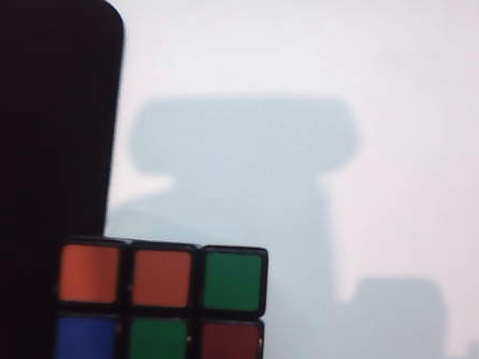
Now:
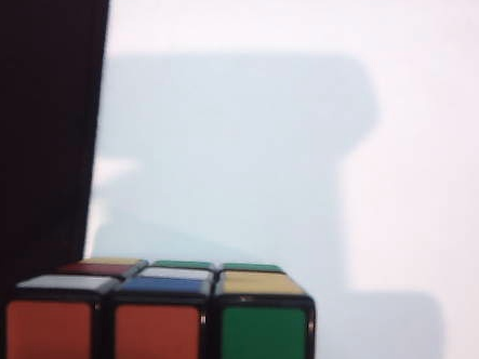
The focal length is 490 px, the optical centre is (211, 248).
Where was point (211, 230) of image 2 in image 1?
[205, 209]
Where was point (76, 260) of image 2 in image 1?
[100, 234]
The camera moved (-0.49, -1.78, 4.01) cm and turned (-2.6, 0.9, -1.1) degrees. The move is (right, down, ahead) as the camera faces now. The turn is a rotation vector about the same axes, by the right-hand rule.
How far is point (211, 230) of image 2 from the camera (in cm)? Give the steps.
Match in image 1: (205, 209)
Lens distortion: small
Corrected for the turn = (205, 209) rotated by (2.6, -0.9, 1.1) degrees = (198, 186)
Parallax in y = 186 − 230 = -44 px
Pixels from centre = 186 − 248 = -62 px
Depth = (focal length × move down − pixels from centre × move ahead) ÷ parallax = (490 × (-1.78) − (-62) × 4.01) ÷ (-44) = (-872.2 − (-248.62)) ÷ (-44) = -623.58 ÷ (-44) = 14.2 cm
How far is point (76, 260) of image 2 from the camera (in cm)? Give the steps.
Match in image 1: (100, 234)
Lens distortion: small
Corrected for the turn = (100, 234) rotated by (2.6, -0.9, 1.1) degrees = (92, 209)
Parallax in y = 209 − 260 = -51 px
Pixels from centre = 209 − 248 = -39 px
Depth = (focal length × move down − pixels from centre × move ahead) ÷ parallax = (490 × (-1.78) − (-39) × 4.01) ÷ (-51) = (-872.2 − (-156.39)) ÷ (-51) = -715.81 ÷ (-51) = 14.0 cm
